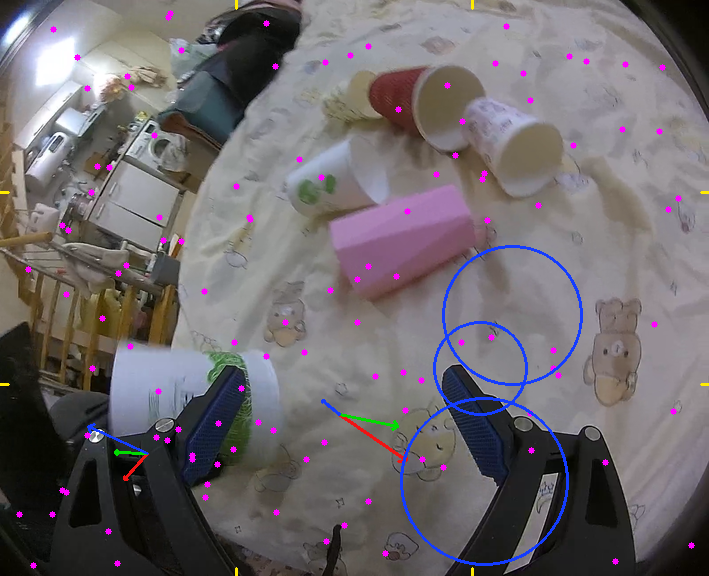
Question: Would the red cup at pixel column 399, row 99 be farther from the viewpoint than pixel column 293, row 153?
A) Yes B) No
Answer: B

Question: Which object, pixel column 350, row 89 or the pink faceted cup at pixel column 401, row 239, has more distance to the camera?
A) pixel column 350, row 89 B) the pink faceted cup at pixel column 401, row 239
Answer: A

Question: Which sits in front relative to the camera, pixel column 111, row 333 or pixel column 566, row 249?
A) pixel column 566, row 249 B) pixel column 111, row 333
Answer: A

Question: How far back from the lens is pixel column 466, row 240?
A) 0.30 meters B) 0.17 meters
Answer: B

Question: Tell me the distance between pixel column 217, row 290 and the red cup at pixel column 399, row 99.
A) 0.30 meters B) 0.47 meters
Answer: A

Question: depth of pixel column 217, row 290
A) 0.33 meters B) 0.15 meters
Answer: A

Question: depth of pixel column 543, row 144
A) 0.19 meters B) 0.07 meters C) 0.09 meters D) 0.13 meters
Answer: D

